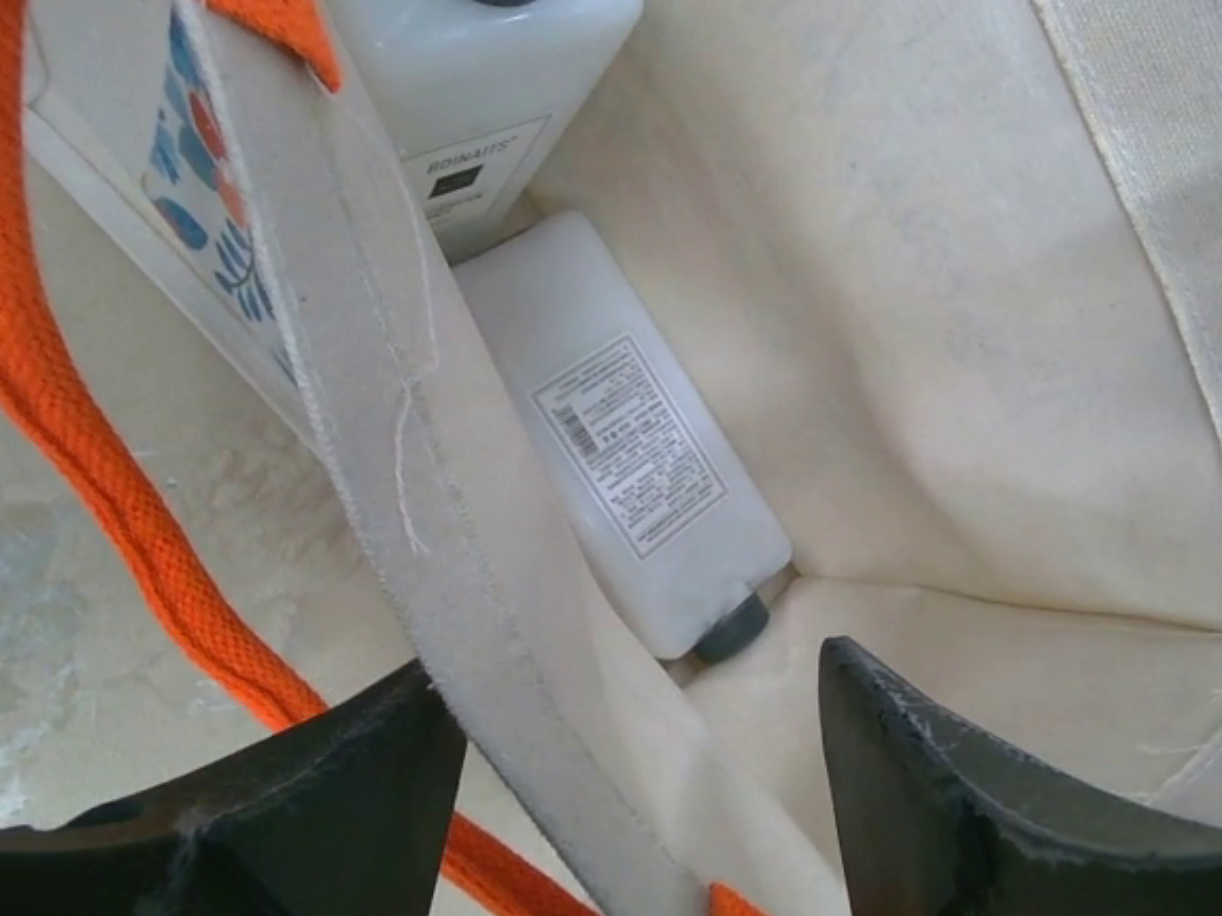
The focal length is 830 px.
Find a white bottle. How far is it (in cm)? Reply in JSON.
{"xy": [672, 521], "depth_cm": 31.4}
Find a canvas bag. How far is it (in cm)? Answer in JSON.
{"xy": [980, 302], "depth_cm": 20.8}
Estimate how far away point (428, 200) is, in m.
0.242
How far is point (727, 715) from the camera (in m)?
0.317
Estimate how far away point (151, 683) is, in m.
0.271
